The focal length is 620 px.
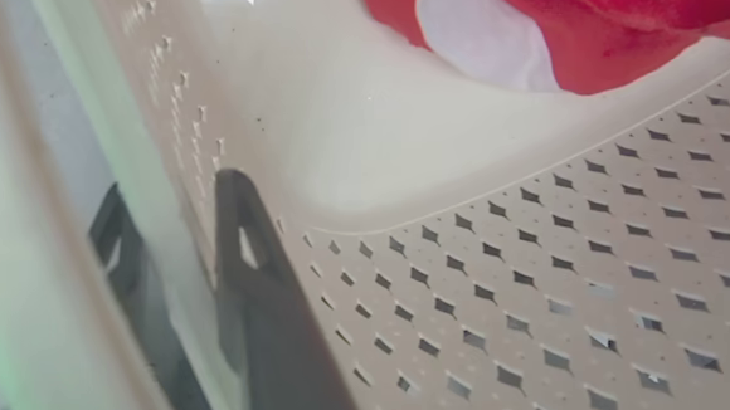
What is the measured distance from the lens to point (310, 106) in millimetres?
259

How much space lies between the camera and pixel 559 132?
0.960 ft

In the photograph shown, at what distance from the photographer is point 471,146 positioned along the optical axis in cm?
27.8

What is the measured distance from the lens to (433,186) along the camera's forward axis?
0.275 m

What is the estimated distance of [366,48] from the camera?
0.865 ft

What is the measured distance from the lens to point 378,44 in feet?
0.871

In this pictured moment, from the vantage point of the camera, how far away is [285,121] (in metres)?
0.259

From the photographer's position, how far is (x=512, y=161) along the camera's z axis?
285 millimetres
